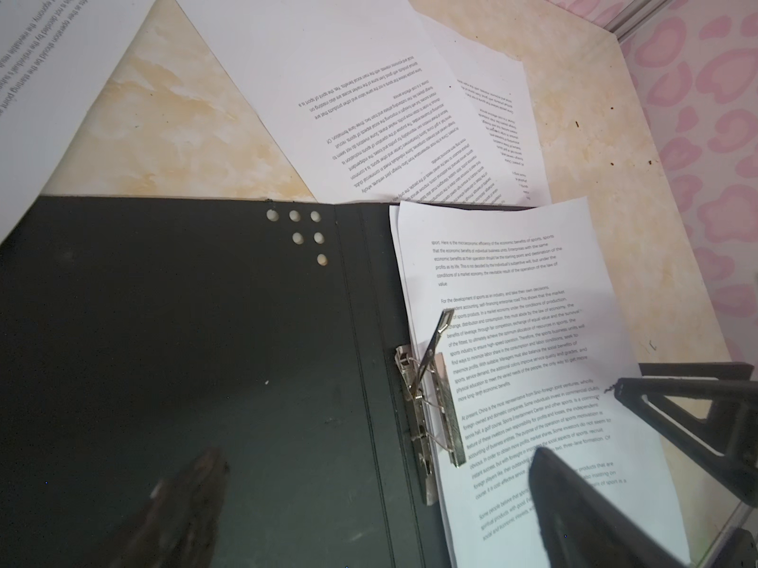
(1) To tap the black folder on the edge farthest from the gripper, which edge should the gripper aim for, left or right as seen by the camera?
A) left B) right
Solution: A
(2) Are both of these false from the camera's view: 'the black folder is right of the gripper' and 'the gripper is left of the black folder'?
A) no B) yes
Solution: B
